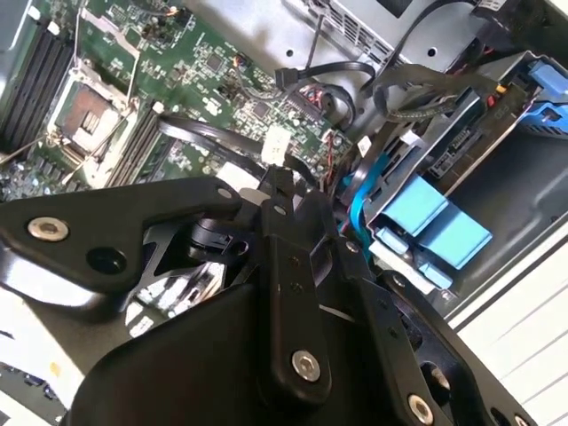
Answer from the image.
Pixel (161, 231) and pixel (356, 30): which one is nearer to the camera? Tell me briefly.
Between pixel (161, 231) and pixel (356, 30), the one more in the foreground is pixel (161, 231).
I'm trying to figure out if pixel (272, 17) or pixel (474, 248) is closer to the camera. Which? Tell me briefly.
Between pixel (272, 17) and pixel (474, 248), the lens is nearest to pixel (474, 248).
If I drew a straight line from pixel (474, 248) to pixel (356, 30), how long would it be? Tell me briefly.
The segment joining pixel (474, 248) and pixel (356, 30) has a length of 0.165 meters.
